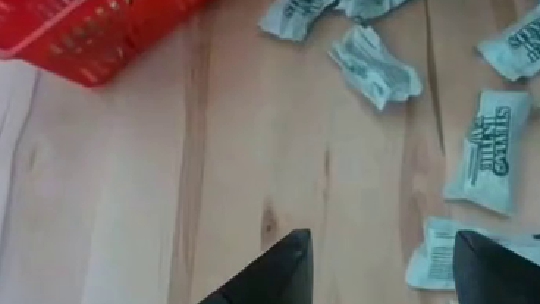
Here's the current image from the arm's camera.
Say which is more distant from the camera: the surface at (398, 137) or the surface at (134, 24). The surface at (134, 24)
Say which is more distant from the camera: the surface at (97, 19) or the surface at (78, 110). The surface at (78, 110)
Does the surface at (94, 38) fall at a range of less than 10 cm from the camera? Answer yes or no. No
